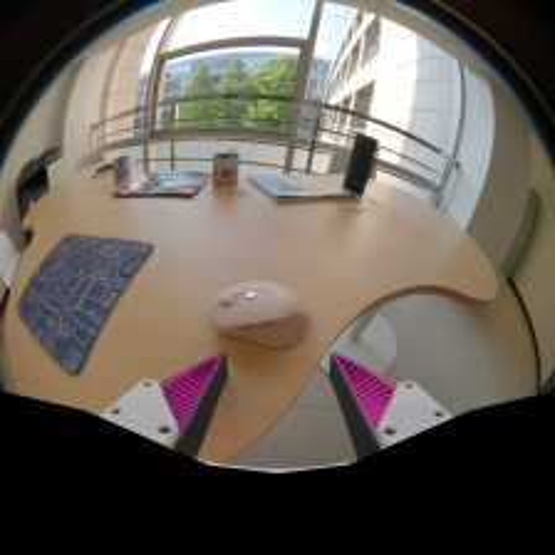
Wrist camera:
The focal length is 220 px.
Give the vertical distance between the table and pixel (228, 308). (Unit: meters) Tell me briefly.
It's 0.027 metres up.
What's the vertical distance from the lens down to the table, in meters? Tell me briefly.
It's 0.206 metres up.
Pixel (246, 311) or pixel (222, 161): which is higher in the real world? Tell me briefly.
Pixel (222, 161) is higher.
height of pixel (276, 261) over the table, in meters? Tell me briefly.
It's 0.000 metres up.
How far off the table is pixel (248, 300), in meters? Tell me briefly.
Its height is 0.035 metres.
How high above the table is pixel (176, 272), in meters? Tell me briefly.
Its height is 0.000 metres.
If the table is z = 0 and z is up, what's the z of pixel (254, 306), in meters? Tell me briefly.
Its height is 0.035 metres.
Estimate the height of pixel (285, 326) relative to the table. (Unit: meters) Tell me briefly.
It's 0.023 metres up.
